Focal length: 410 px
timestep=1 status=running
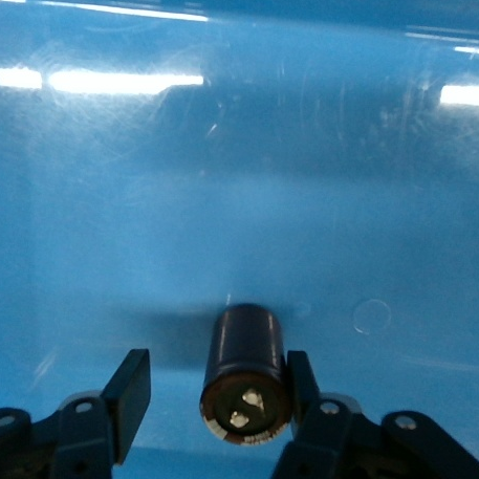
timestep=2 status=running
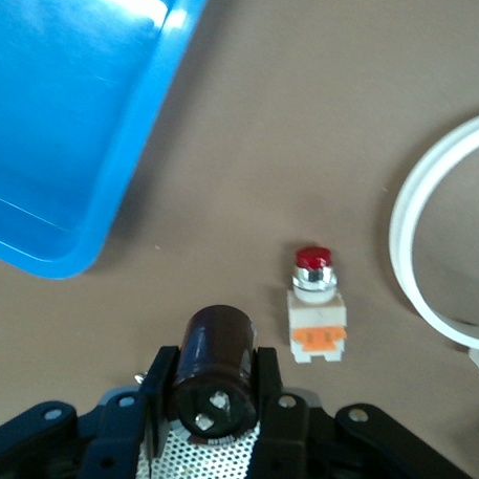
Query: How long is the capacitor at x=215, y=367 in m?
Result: 0.049
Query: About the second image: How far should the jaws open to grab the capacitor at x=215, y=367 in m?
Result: 0.025
